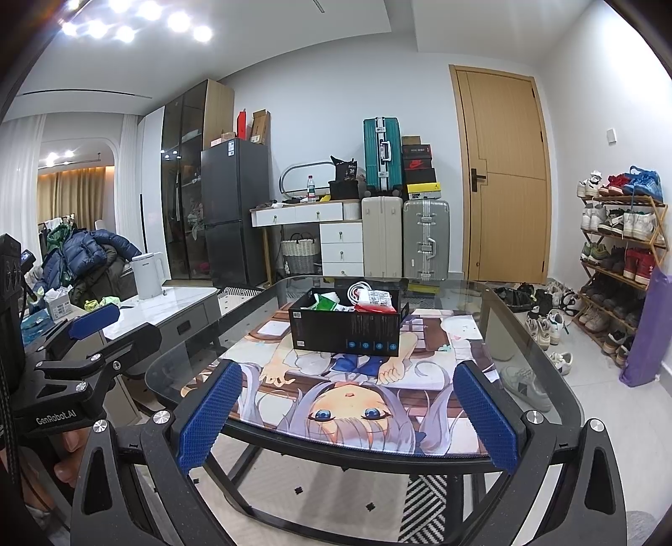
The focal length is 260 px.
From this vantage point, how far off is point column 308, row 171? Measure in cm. 227 centimetres
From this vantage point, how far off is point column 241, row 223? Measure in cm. 211 centimetres
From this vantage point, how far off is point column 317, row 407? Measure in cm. 29 centimetres
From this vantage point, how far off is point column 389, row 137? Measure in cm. 169 centimetres
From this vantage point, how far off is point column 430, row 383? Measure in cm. 32 centimetres
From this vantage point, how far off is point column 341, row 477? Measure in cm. 57 centimetres
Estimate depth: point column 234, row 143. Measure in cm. 188 centimetres
